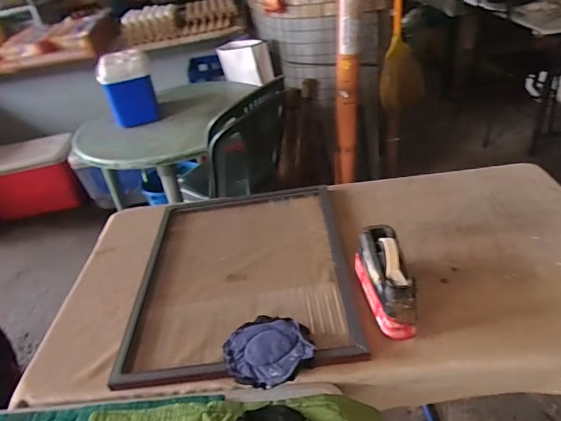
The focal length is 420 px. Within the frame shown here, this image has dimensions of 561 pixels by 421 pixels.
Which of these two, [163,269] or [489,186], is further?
[489,186]

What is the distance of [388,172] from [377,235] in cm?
168.8

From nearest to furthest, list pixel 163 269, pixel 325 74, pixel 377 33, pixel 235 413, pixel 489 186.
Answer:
pixel 235 413, pixel 163 269, pixel 489 186, pixel 377 33, pixel 325 74

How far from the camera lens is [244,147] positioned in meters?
1.747

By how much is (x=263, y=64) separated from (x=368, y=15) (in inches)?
22.75

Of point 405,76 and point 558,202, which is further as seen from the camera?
point 405,76

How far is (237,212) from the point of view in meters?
1.204

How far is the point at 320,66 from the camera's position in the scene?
217.8cm

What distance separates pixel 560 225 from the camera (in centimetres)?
95.9

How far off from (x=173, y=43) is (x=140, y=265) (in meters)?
1.945

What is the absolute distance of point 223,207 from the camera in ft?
4.022

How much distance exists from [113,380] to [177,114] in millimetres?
1497

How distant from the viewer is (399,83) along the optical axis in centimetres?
215.4

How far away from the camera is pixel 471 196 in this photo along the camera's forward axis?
109.1cm

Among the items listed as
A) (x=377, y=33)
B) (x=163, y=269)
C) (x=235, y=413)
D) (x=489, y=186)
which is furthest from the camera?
(x=377, y=33)

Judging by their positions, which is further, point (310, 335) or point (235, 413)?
point (310, 335)

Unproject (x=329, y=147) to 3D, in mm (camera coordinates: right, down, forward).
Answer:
(255, -330, 2208)

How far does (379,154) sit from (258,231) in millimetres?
1448

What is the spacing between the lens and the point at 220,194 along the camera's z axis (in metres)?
1.828

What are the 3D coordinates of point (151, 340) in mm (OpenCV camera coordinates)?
(-251, 254, 822)

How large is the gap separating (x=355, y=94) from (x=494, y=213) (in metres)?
1.185

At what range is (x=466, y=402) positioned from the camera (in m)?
1.394

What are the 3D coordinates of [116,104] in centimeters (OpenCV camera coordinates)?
(-73.3, -47.6, 189.8)
